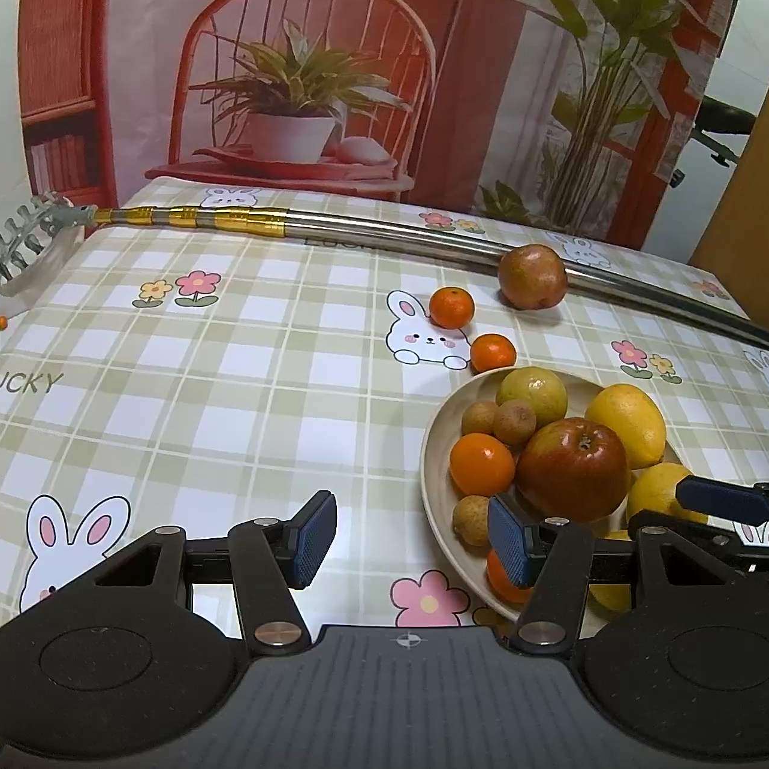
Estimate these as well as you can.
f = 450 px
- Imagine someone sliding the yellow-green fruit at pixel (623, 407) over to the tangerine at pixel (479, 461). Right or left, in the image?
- left
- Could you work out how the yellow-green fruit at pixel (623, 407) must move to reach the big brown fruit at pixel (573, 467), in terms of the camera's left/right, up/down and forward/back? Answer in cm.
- left 5.0 cm; down 2.8 cm; back 4.6 cm
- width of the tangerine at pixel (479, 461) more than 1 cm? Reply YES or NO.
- YES
